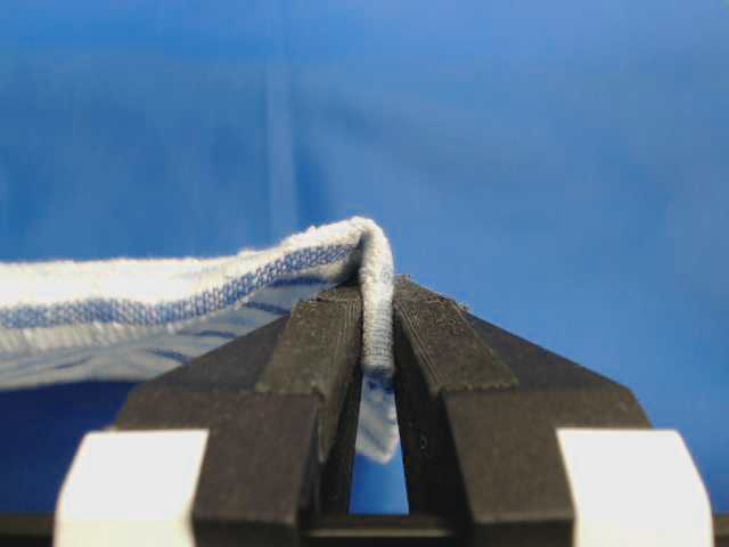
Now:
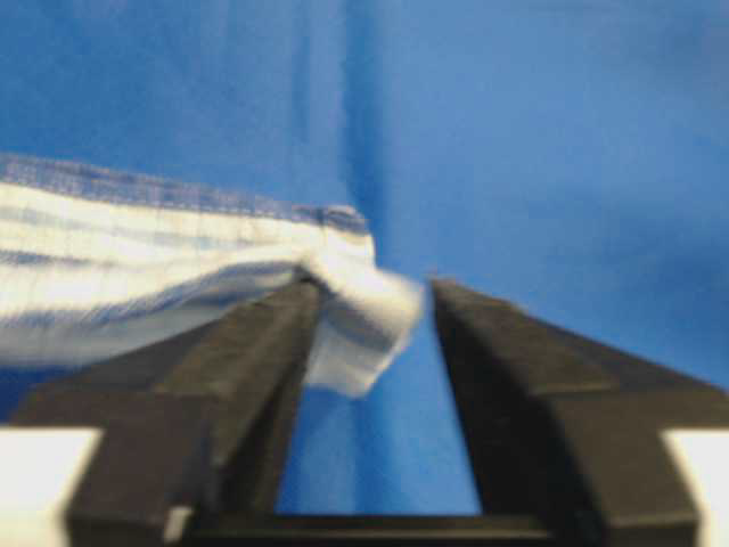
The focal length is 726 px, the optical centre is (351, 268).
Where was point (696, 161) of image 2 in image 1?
[677, 358]
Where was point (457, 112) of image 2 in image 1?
hidden
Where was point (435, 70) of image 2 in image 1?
hidden
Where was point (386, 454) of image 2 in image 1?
out of view
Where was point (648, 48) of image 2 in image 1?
[615, 243]
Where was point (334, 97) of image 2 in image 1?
hidden
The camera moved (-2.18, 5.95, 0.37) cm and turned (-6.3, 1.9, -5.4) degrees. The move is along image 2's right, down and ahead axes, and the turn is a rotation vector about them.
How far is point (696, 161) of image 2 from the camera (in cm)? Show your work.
Same point in image 1: (677, 358)
Lens distortion: small
Corrected for the turn = (677, 358) rotated by (6.3, -1.9, 5.4) degrees = (640, 306)
Shift in y = 306 - 161 = 145 px
Pixels from centre = 306 - 268 = 38 px
Depth = (focal length * move down - pixels from centre * move ahead) / shift = (726 * 5.95 - 38 * 0.37) / 145 = (4319.7 - 14.06) / 145 = 4305.64 / 145 = 29.7 cm
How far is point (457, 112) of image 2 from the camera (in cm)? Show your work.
Same point in image 1: hidden, so can't triangulate
Depth by eye ~ 28.1 cm
